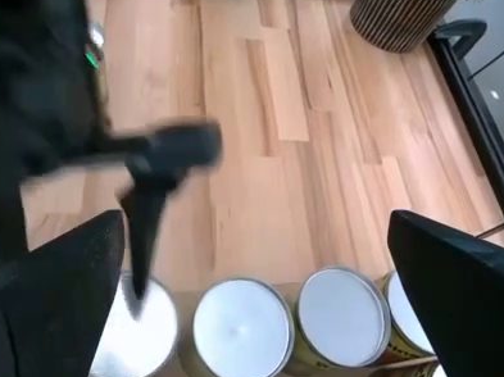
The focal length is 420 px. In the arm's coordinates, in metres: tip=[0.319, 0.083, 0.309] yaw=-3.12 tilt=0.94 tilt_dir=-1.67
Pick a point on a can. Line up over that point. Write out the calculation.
Can: at (236, 343)
Spot straight below the gripper: (190, 337)
Error right in the image ≈ 0.029 m
Error up in the image ≈ -0.003 m
Image right, in the arm's axes = (cos(yaw), sin(yaw)) = (cos(-3.12), sin(-3.12)) = (-1.000, -0.022)
Image up, in the arm's axes = (-sin(yaw), cos(yaw)) = (0.022, -1.000)
Move = error right * image right + error up * image up = 0.029 * (-1.000, -0.022) + (-0.003) * (0.022, -1.000) = (-0.029, 0.002) m
New position = tip + move = (0.319, 0.083) + (-0.029, 0.002) = (0.290, 0.085) m
Distance to move = sqrt((-0.029)^2 + 0.002^2) = 0.029 m
Already lined up (within 0.02 m)? 0.029 >= 0.02, so no
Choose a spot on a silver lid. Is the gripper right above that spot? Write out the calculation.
Silver lid: at (343, 305)
Spot straight below the gripper: (190, 337)
Error right in the image ≈ 0.108 m
Error up in the image ≈ 0.024 m
Image right, in the arm's axes = (cos(yaw), sin(yaw)) = (cos(-3.12), sin(-3.12)) = (-1.000, -0.022)
Image up, in the arm's axes = (-sin(yaw), cos(yaw)) = (0.022, -1.000)
Move = error right * image right + error up * image up = 0.108 * (-1.000, -0.022) + 0.024 * (0.022, -1.000) = (-0.107, -0.026) m
New position = tip + move = (0.319, 0.083) + (-0.107, -0.026) = (0.212, 0.057) m
Distance to move = sqrt((-0.107)^2 + (-0.026)^2) = 0.110 m
Lined up (within 0.02 m)? 0.110 >= 0.02, so no
